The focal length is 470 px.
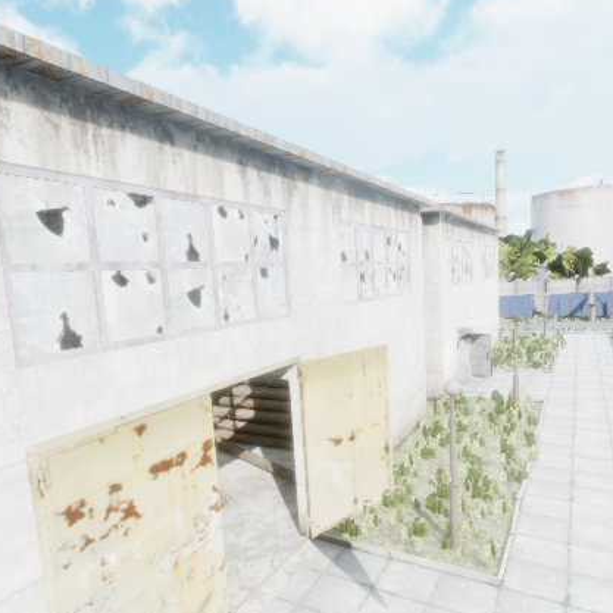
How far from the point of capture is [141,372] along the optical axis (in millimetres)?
6110

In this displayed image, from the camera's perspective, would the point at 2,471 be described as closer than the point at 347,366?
Yes

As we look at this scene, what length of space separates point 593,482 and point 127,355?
12068 millimetres

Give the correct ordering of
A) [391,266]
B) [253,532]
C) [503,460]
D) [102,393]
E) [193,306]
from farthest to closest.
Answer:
1. [193,306]
2. [391,266]
3. [503,460]
4. [253,532]
5. [102,393]

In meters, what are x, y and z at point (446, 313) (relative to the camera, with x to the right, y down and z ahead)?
(6.03, 0.42, 20.80)

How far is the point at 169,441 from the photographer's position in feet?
21.1

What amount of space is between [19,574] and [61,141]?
15.3ft

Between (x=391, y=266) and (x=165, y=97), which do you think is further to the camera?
(x=391, y=266)

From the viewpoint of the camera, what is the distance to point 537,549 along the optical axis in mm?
9267

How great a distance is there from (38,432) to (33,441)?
0.10m

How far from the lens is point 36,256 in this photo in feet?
69.6

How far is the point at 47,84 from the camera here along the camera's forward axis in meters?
5.18

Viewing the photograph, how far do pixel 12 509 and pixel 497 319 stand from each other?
22.8 metres

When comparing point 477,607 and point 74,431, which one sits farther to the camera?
point 477,607

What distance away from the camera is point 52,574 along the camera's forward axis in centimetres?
484

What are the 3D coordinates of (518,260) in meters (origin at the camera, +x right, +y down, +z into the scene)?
(25.23, -5.16, 58.20)

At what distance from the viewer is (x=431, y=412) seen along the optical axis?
62.0ft

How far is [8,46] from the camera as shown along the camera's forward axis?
14.5 ft

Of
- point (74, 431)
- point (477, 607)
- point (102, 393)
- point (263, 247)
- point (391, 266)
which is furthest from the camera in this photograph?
point (263, 247)

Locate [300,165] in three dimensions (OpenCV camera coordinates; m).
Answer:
(-0.14, -2.87, 9.98)

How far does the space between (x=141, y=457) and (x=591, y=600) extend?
774 cm

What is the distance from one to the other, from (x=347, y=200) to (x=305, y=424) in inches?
223

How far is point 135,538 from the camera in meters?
5.84
